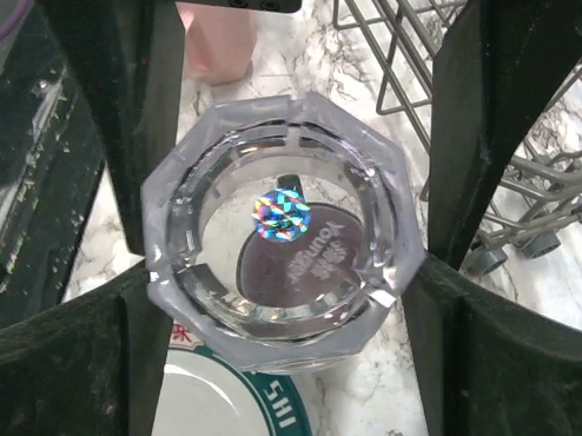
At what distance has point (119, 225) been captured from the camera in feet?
1.258

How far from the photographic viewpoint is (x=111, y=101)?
98 millimetres

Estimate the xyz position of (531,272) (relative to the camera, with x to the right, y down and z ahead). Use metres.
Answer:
(0.192, 0.044, 0.361)

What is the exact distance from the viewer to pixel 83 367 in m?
0.079

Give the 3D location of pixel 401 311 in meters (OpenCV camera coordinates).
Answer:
(0.083, 0.070, 0.350)

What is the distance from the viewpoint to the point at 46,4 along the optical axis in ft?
0.279

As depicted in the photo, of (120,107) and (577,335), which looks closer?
(577,335)

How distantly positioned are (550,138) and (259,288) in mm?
413

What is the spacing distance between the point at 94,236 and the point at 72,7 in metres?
0.321

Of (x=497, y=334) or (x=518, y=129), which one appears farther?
(x=518, y=129)

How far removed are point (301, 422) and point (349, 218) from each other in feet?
0.757

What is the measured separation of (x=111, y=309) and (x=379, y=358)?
0.271 m

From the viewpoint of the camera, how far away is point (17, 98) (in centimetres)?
43.9

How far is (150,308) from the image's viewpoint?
11.2cm

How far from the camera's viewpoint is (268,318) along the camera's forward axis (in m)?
0.096

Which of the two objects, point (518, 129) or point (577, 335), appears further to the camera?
point (518, 129)

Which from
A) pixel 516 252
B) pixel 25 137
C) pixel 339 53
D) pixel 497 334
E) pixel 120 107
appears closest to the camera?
pixel 497 334

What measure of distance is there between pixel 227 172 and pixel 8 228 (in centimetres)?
35.6

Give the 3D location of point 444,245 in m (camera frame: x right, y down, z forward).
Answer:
(0.042, 0.008, 0.126)

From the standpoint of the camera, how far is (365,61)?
0.460 meters

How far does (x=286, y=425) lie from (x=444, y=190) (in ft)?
0.737

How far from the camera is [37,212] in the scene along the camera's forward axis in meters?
0.390

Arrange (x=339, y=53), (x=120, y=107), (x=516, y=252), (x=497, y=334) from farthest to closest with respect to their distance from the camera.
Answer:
1. (x=339, y=53)
2. (x=516, y=252)
3. (x=120, y=107)
4. (x=497, y=334)
